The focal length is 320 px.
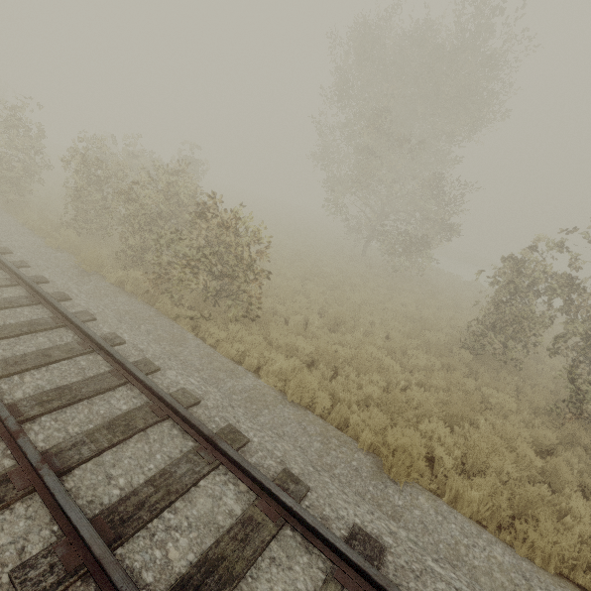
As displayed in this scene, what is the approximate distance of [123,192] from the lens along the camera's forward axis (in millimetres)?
9518

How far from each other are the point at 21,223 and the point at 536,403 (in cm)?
1735

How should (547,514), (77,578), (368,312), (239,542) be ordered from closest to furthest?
(77,578) < (239,542) < (547,514) < (368,312)

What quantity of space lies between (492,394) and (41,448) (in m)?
9.65

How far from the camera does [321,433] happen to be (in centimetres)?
528

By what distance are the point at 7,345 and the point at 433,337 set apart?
1098 centimetres

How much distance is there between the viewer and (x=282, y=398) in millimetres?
5975

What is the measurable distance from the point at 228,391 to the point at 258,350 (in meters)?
1.86

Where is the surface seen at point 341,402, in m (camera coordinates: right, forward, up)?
(0.99, 6.79, -2.27)

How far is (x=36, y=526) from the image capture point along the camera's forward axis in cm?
306

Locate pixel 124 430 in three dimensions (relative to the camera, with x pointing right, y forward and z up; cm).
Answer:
(-220, 417, -174)

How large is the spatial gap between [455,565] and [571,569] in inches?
90.1

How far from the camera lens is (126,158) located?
16.1 meters

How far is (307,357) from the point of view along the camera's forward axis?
8.19 metres

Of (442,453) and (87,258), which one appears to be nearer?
(442,453)

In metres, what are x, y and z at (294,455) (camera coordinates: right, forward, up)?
(-0.01, 4.59, -2.29)

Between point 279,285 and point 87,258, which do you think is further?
point 279,285

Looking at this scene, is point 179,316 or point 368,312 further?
point 368,312

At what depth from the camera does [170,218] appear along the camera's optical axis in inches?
420

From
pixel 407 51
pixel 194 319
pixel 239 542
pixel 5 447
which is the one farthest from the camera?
pixel 407 51

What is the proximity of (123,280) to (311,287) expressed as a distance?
23.2ft

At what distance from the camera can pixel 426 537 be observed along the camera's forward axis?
4022mm
